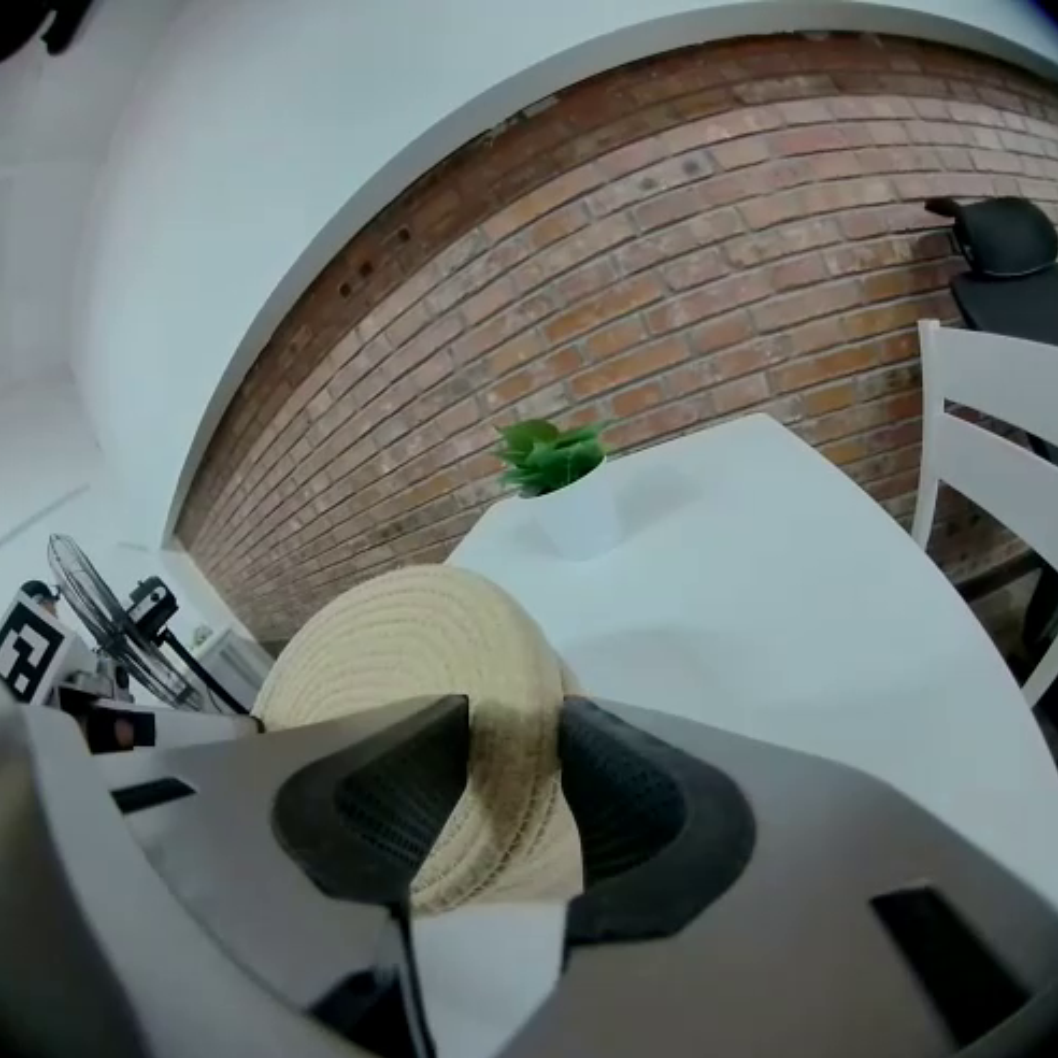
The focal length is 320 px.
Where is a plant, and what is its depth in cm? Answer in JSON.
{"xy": [542, 456], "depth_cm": 32.6}
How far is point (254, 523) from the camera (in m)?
1.201
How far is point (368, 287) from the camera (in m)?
0.583
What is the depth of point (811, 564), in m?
0.203
